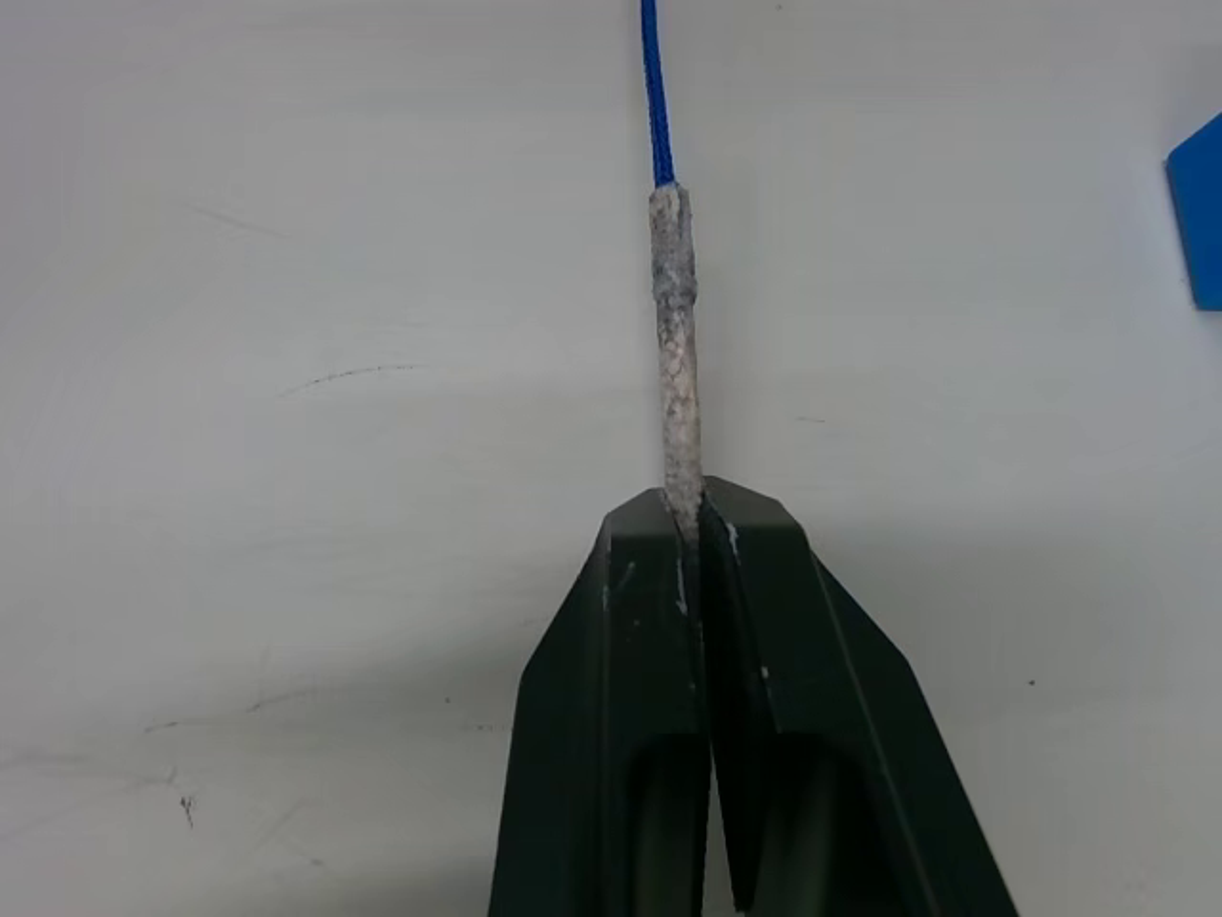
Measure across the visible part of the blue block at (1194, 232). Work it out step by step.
Physical span ≈ 2.7 cm
Edges: (1194, 134), (1194, 297)
Apparent span = 297 - 134 = 163 px
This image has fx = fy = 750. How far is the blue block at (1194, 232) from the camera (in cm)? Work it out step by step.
Distance from the camera = focal length · physical span / apparent span = 750 · 2.7 / 163 = 12.4 cm
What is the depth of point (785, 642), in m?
0.065
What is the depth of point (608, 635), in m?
0.066
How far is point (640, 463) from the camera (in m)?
0.103
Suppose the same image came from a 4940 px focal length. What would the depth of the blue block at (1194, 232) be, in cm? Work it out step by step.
Distance from the camera = focal length · physical span / apparent span = 4940 · 2.7 / 163 = 81.8 cm
